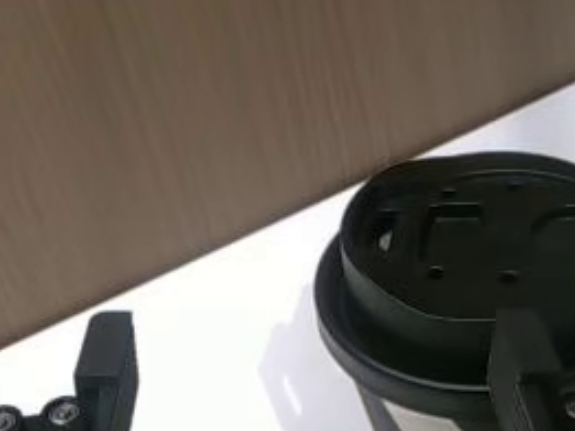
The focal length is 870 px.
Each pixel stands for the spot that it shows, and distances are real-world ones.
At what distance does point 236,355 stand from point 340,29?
158 mm

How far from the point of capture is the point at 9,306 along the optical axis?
0.389 metres

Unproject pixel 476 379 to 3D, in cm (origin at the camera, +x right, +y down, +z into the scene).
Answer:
(4.1, 3.5, 18.9)

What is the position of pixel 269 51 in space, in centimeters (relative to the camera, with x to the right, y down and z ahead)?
(-0.8, -7.5, 39.3)

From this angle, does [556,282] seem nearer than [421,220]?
Yes

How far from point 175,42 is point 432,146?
6.41 inches

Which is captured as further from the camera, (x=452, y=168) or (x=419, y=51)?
(x=419, y=51)

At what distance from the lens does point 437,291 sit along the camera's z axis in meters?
0.198

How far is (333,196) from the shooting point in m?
0.440

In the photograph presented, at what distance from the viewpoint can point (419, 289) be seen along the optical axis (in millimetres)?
199

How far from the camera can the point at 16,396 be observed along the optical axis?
369 mm

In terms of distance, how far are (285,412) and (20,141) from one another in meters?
0.153

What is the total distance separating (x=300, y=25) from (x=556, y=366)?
26.6cm

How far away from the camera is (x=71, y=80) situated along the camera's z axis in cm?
35.5

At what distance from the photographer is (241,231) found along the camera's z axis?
16.93 inches

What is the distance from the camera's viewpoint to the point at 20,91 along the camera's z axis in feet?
1.138

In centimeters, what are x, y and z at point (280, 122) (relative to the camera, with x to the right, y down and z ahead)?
(-0.3, -4.5, 41.2)

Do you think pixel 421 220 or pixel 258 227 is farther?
pixel 258 227

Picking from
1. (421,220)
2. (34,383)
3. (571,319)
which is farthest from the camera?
(34,383)

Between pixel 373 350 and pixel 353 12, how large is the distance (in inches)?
9.50

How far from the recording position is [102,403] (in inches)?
6.28

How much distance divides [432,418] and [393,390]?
0.42 inches

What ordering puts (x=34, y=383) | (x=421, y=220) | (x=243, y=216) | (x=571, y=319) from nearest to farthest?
(x=571, y=319) < (x=421, y=220) < (x=34, y=383) < (x=243, y=216)
